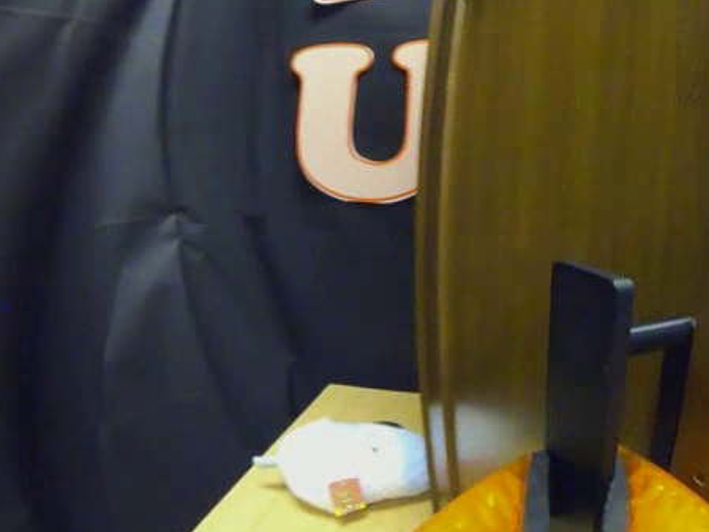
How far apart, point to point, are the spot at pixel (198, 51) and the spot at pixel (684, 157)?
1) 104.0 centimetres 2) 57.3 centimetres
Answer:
1
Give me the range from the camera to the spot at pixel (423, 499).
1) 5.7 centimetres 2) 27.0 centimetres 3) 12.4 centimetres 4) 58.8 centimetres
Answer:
4
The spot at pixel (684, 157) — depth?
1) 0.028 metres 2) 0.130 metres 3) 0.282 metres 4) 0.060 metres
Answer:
2
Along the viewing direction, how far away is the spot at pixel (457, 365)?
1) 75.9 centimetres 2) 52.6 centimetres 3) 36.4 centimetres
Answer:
3
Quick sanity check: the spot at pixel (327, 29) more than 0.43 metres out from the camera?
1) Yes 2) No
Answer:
1
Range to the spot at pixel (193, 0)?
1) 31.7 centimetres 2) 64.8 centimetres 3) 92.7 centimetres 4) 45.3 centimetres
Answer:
3
